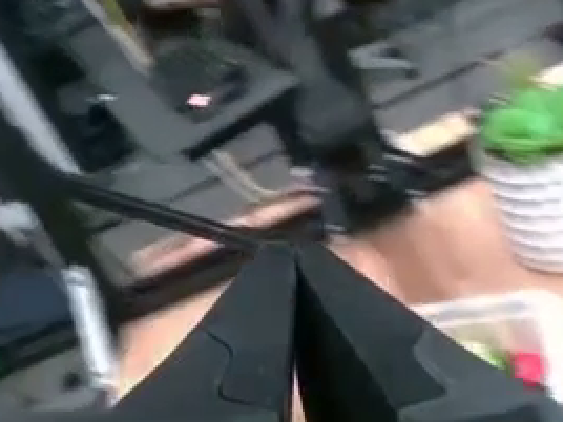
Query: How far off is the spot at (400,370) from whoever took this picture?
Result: roughly 2.7 in
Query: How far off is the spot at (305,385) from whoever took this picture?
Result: roughly 3.7 in
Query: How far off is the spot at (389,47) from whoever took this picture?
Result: roughly 152.8 in
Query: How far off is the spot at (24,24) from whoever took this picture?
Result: roughly 146.0 in
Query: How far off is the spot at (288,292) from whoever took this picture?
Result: roughly 3.4 in
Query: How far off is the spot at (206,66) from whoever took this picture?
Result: roughly 56.4 in
